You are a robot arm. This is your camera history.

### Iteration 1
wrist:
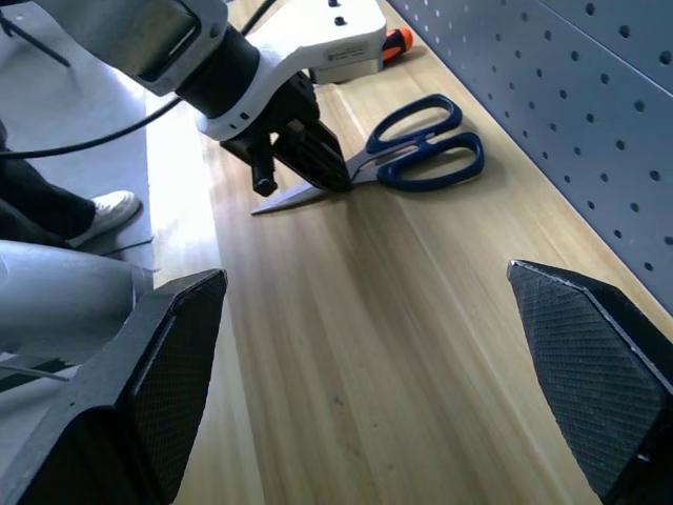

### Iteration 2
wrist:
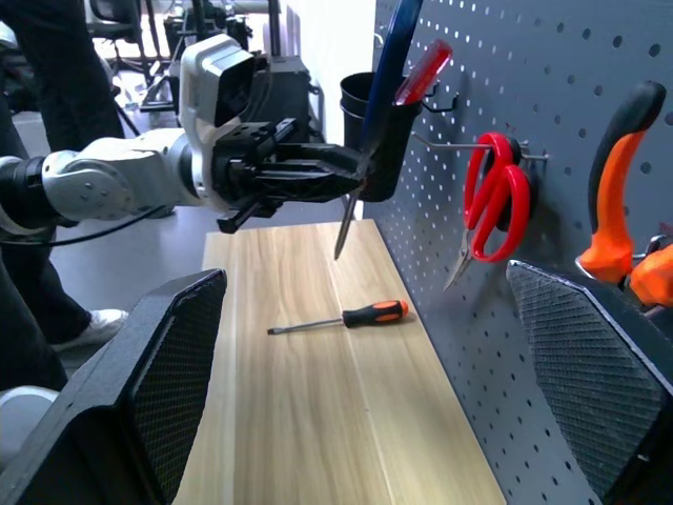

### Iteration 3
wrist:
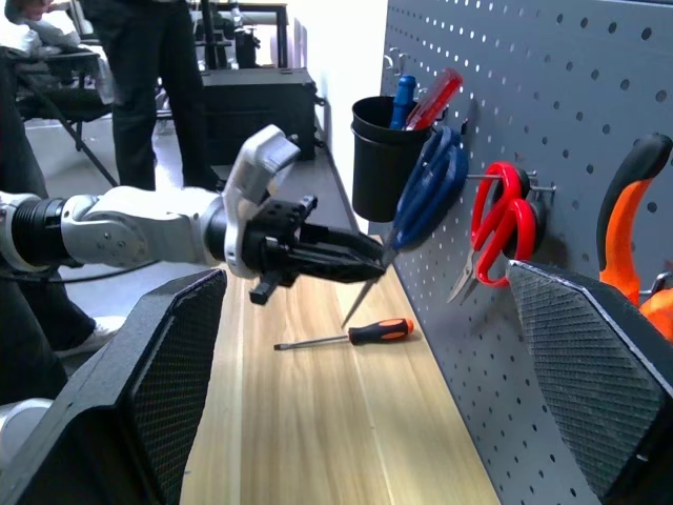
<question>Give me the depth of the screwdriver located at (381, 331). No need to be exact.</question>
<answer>52 cm</answer>
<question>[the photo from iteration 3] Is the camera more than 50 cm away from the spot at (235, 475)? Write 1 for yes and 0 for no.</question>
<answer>0</answer>
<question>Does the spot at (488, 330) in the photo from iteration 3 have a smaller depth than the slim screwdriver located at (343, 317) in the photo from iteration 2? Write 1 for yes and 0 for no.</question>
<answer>1</answer>
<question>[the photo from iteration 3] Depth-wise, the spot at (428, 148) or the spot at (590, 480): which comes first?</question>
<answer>the spot at (590, 480)</answer>
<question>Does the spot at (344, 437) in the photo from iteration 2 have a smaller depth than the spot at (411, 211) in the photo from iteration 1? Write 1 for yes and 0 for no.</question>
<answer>0</answer>
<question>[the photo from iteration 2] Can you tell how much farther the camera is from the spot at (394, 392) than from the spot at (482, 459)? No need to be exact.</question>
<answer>6 cm</answer>
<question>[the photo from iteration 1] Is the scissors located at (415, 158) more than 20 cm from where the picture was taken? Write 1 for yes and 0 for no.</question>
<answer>1</answer>
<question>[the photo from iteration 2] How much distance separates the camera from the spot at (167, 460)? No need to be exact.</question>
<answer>7 cm</answer>
